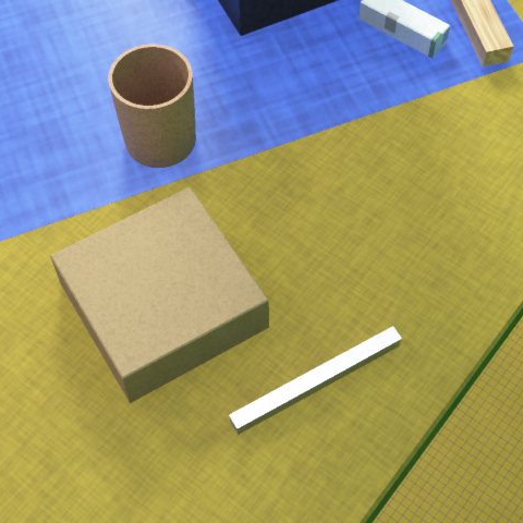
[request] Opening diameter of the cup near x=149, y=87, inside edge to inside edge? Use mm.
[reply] 42 millimetres.
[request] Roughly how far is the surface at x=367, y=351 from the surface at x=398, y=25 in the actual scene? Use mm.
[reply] 224 millimetres.
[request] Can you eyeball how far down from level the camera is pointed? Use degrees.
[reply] 60 degrees.
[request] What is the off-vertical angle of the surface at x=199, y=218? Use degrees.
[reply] 90 degrees.
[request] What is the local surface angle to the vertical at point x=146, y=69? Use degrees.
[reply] 1 degree.
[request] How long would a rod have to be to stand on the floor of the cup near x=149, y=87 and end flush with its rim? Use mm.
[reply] 51 millimetres.
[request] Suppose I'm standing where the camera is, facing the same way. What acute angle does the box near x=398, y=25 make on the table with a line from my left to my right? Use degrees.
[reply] 37 degrees.
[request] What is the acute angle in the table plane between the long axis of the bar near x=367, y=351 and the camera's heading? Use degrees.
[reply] 61 degrees.
